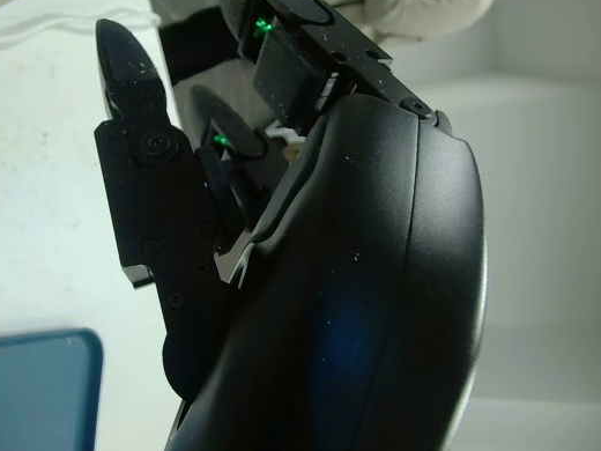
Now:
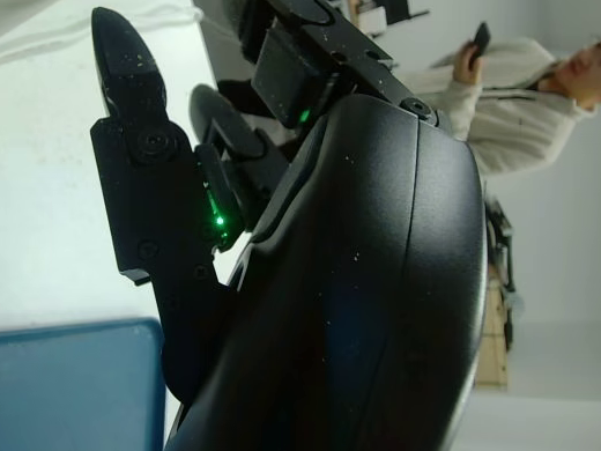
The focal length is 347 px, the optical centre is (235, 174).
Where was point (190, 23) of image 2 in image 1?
[147, 28]
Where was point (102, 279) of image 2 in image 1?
[31, 289]
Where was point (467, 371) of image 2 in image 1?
on the gripper
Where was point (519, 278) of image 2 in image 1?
hidden
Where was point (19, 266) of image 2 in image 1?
out of view
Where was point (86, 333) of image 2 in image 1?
[12, 345]
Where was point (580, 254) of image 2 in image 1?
[517, 263]
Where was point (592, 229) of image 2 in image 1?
[528, 240]
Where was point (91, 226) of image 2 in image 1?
[24, 234]
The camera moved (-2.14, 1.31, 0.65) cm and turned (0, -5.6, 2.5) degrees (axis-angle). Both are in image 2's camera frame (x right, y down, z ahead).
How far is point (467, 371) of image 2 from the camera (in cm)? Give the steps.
In image 1: it moves with the camera, so can't triangulate
Depth ≈ 5.6 cm
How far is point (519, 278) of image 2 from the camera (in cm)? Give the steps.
In image 1: hidden, so can't triangulate
Depth ≈ 300.4 cm
